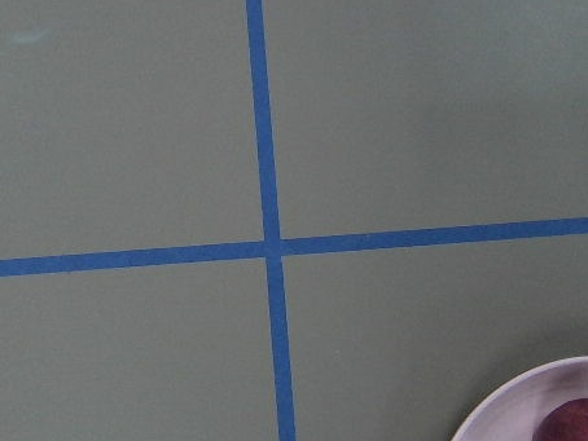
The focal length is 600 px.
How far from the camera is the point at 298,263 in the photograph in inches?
14.53

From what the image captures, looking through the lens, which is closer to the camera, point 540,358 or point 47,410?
point 47,410

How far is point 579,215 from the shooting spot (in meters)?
0.385

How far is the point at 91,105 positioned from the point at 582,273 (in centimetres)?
32.1

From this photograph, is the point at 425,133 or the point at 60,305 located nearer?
the point at 60,305

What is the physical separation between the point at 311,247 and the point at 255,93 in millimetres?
103

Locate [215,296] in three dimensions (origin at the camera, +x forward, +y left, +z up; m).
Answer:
(0.364, 0.048, -0.046)

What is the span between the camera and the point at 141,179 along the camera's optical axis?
366mm

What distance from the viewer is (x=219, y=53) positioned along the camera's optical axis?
377 millimetres

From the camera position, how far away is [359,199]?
0.375 m

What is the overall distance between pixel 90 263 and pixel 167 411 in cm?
10.1

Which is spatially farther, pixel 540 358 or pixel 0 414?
pixel 540 358

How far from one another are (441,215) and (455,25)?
0.403 ft

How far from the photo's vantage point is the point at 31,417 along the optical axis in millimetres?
349

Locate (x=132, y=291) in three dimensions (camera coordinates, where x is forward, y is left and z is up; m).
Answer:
(0.360, 0.098, -0.043)

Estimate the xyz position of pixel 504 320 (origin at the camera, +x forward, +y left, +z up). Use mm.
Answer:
(376, -128, -61)

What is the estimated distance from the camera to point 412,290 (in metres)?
0.373

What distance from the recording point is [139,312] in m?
0.359

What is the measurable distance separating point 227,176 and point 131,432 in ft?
0.539

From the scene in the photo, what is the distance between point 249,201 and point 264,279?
5.0 cm

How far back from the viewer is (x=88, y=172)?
0.364m
